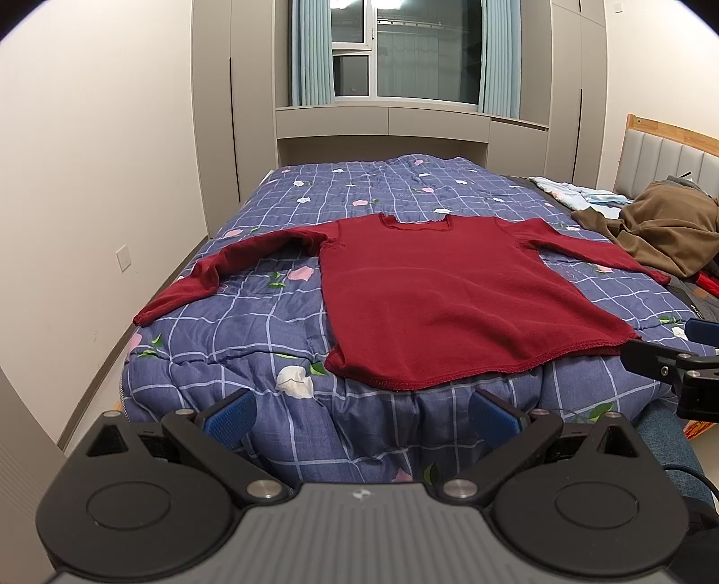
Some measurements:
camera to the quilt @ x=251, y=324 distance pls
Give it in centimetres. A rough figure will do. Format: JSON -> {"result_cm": 38}
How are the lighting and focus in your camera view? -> Brightly lit indoors and mostly sharp.
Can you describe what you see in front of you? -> A dark red long-sleeved top is spread out on a bed covered by a blue checked quilt with a floral pattern. Behind the bed are built-in cabinets and a window with light blue curtains, and a brown garment is heaped on the right. Black gripper parts with blue pads are visible in the foreground.
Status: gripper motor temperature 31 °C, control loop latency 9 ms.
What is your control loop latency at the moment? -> My control loop latency is 9 ms.
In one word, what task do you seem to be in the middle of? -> Folding
